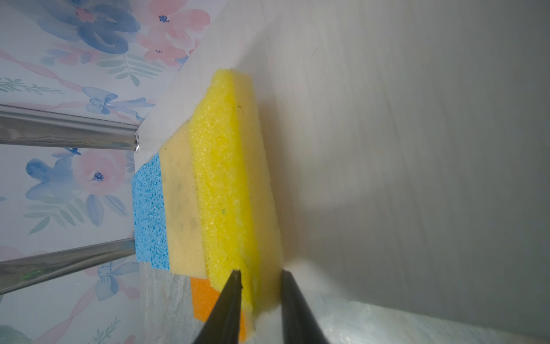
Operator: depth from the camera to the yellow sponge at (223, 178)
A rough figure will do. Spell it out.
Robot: Eleven centimetres
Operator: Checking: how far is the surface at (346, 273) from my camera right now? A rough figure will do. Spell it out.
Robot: Nine centimetres
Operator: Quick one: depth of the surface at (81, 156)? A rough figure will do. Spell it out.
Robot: Fifty-five centimetres
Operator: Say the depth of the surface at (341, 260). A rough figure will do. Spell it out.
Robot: Nine centimetres
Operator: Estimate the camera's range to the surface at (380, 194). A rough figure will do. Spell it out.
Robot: Eight centimetres
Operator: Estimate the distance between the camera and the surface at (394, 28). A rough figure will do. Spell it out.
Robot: Eight centimetres
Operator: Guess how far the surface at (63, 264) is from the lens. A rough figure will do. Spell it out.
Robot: Twenty-five centimetres
